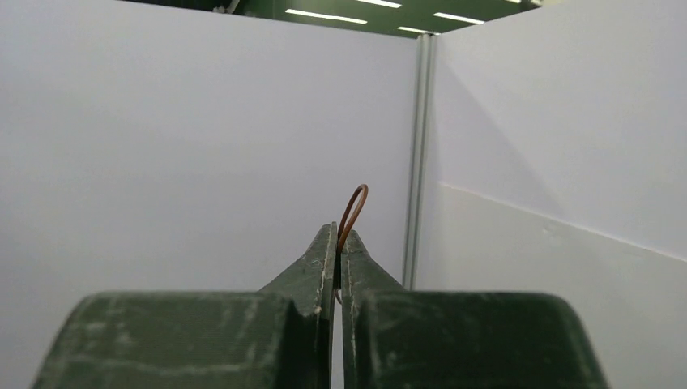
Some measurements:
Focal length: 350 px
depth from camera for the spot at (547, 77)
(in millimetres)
593 mm
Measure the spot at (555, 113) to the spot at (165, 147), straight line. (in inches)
28.1 in
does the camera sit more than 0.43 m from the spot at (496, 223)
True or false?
true
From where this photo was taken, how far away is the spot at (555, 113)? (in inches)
23.0 in
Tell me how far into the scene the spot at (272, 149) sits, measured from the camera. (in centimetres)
76.2 cm
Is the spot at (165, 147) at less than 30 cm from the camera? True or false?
false
